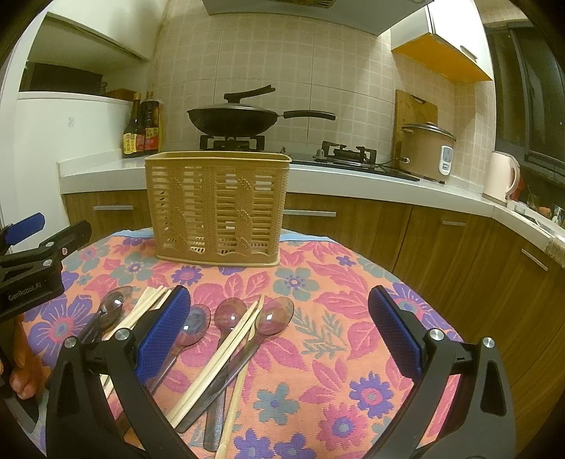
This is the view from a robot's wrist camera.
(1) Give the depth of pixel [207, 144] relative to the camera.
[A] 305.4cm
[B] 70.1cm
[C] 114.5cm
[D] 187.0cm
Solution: B
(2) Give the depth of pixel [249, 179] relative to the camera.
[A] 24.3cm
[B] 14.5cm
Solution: A
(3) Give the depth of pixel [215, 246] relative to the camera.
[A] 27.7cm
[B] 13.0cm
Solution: A
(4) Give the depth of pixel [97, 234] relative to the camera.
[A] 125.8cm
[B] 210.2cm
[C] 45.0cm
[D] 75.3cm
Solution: C
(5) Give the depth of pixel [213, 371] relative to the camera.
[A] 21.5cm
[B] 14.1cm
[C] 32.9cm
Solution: B
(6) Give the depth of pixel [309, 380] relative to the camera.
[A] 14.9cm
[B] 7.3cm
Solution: A
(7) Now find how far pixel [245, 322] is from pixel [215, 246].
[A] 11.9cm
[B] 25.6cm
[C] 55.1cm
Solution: A
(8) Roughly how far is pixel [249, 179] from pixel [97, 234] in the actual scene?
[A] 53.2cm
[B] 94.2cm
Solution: A
